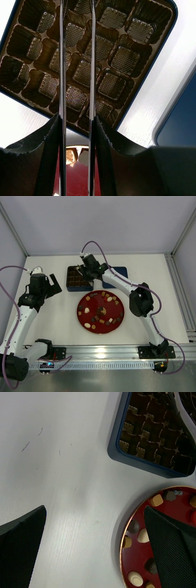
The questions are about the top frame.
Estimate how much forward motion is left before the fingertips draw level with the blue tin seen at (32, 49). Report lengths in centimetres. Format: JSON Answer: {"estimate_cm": 13.8}
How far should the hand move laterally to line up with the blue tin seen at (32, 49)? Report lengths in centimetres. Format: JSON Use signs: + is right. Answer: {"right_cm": -7.3}
